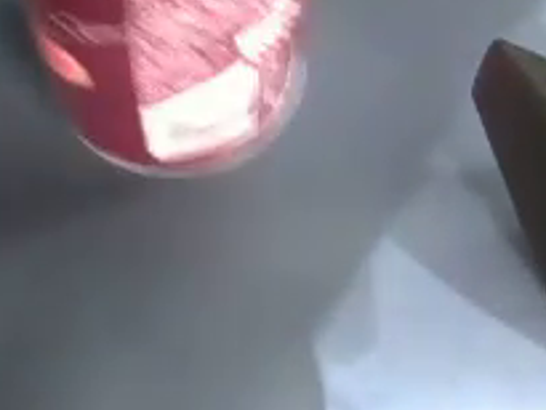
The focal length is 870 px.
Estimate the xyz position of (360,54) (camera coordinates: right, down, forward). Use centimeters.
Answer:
(2.2, -4.0, 23.6)

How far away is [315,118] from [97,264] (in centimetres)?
6.7

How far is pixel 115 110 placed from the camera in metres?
0.194

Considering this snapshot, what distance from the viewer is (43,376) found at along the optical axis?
0.629 ft

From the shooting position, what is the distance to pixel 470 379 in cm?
20.9

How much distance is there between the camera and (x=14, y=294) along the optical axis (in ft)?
0.646

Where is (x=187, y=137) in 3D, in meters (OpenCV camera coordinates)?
(-0.020, -0.016, 0.202)

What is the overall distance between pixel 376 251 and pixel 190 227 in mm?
44

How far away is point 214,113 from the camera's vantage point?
0.648ft

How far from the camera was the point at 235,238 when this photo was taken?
21.2 cm

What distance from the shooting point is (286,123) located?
8.87 inches

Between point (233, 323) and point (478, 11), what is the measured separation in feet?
0.361

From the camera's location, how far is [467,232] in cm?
22.2

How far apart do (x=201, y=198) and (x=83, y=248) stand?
0.031 meters

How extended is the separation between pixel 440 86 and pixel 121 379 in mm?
110

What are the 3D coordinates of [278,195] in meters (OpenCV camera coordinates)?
(0.000, -0.002, 0.218)

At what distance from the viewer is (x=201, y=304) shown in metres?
0.204
